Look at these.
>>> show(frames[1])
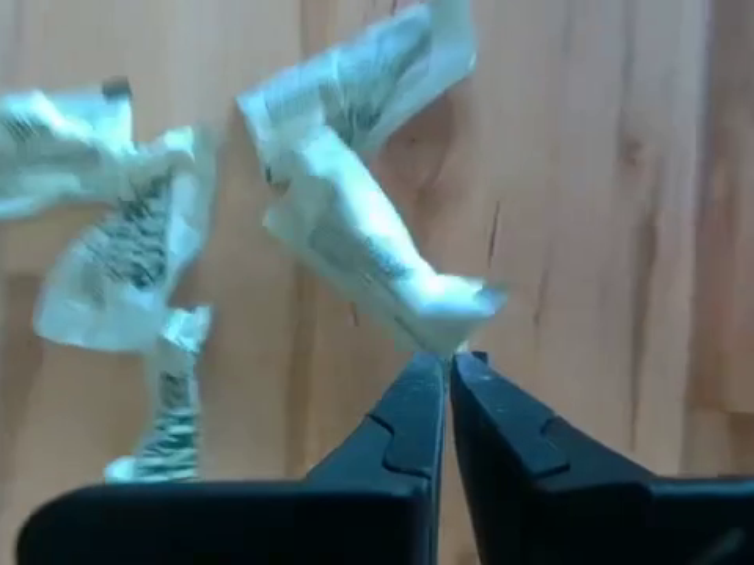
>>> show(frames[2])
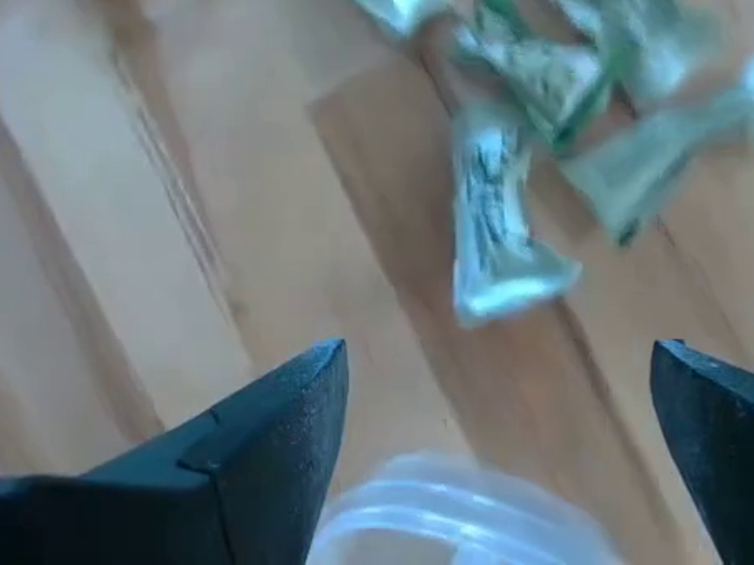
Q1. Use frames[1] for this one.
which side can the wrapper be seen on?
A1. left

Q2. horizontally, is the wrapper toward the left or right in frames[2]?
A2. right

